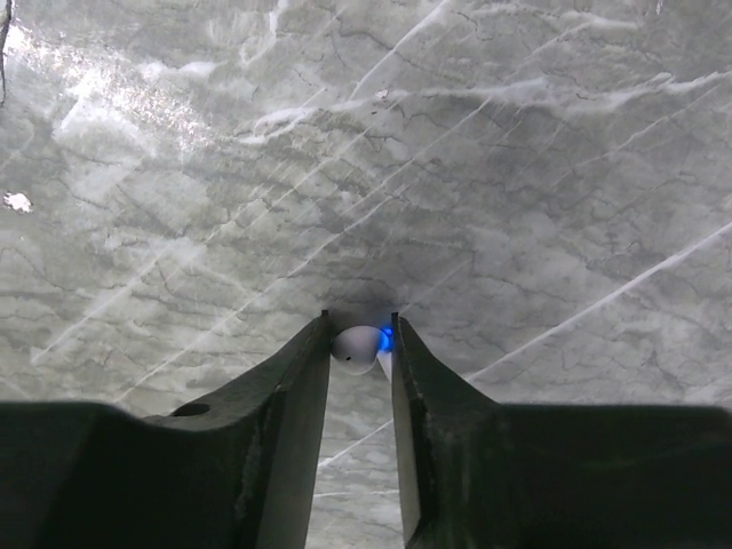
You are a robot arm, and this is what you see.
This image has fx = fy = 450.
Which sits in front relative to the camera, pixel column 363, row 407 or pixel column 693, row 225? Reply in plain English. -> Pixel column 693, row 225.
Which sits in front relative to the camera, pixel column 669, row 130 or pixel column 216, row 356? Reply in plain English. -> Pixel column 669, row 130.
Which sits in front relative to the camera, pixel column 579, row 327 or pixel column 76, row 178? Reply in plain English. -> Pixel column 76, row 178.
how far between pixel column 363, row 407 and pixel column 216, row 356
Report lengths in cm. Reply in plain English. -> Estimated: 5.7 cm.
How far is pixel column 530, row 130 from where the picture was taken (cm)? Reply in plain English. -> The depth is 12.2 cm.
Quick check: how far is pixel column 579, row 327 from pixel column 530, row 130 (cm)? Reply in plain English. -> I'd say 7.4 cm.
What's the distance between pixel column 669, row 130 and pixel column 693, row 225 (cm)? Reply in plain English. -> Straight line: 3.4 cm.
